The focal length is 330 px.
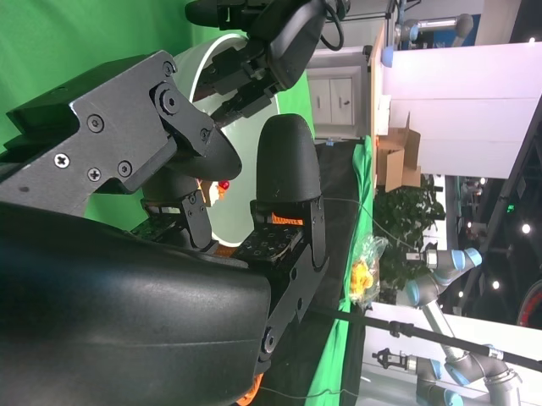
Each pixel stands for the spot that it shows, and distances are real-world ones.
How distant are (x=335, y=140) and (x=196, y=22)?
1.178 metres

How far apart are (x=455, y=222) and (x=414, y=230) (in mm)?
729

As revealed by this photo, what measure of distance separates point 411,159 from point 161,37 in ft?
8.430

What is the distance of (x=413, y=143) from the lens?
2.525m

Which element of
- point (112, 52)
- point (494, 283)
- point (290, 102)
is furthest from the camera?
point (494, 283)

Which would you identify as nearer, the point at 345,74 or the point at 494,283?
the point at 345,74

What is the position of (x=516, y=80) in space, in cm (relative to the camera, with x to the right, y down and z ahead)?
(166.4, -83.5, 223.5)

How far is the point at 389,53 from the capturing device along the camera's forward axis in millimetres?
2268

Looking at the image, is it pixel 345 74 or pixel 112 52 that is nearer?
pixel 112 52

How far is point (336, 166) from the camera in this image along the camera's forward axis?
4.522ft

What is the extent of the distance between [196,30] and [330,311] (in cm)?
81.1

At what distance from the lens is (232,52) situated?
0.334 m

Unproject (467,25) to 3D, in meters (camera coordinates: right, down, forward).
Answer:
(1.531, -1.394, 2.568)

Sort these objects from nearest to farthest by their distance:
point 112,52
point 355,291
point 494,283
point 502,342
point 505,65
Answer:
point 112,52
point 355,291
point 502,342
point 505,65
point 494,283

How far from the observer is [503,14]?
155.61 inches

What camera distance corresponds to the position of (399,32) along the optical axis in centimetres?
275.6

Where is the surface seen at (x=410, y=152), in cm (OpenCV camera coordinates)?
(106.6, -38.7, 256.4)

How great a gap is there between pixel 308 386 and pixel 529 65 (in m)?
2.497

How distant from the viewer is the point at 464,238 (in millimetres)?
5154

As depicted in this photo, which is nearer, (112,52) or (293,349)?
(112,52)

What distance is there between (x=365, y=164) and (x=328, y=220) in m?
0.337

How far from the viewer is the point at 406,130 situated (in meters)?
2.530

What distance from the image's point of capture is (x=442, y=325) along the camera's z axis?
150.0 cm
